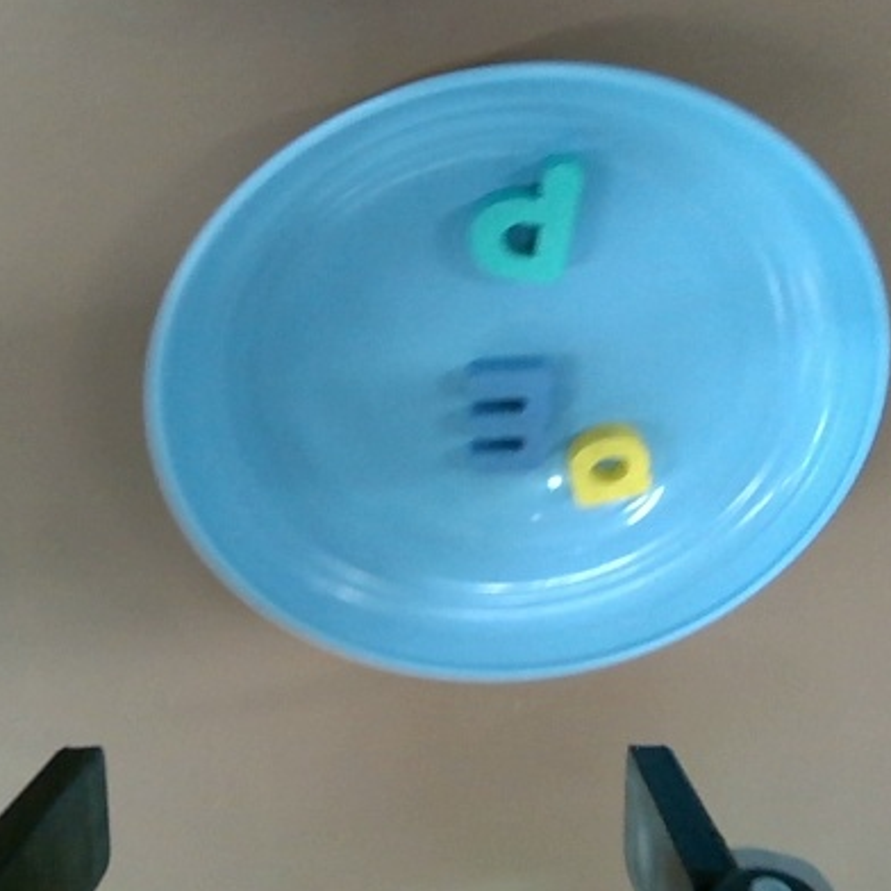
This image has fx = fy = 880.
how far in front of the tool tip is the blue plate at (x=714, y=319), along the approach 8.5 centimetres
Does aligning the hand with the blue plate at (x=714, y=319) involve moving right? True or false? true
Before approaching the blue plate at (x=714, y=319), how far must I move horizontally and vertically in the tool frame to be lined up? right 9.0 centimetres; up 8.6 centimetres
